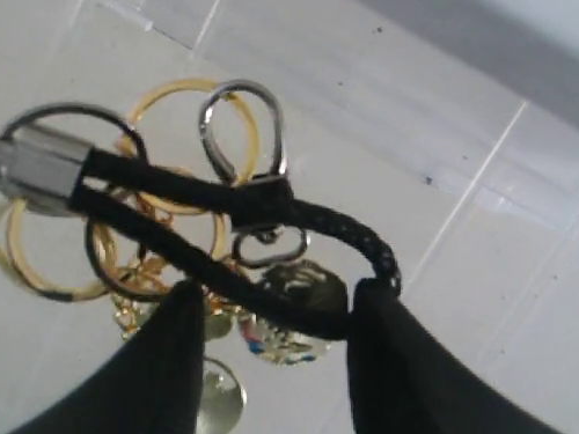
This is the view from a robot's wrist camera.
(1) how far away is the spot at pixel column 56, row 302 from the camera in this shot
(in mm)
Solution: 288 mm.
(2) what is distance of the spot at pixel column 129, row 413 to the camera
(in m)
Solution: 0.073 m.
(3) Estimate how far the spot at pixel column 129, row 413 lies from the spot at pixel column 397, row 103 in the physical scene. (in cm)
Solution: 23.2 cm.
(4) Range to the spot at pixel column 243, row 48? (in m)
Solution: 0.270 m.
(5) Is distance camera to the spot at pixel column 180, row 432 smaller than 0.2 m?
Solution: Yes.
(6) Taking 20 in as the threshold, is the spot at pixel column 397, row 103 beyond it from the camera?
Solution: No.
